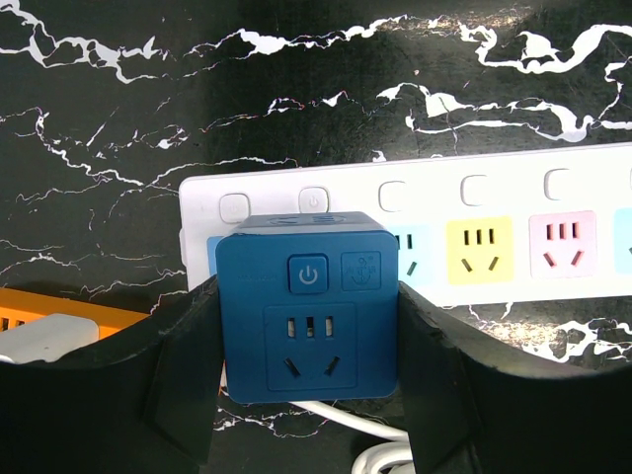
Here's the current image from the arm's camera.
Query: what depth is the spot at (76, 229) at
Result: 24.2cm
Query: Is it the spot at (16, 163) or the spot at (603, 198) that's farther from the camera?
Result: The spot at (16, 163)
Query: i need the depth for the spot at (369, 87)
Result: 22.4cm
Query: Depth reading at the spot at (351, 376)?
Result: 13.0cm
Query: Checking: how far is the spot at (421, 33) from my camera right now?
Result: 22.0cm
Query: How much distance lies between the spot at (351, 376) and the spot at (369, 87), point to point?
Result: 16.6cm
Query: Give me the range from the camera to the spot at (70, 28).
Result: 23.2cm
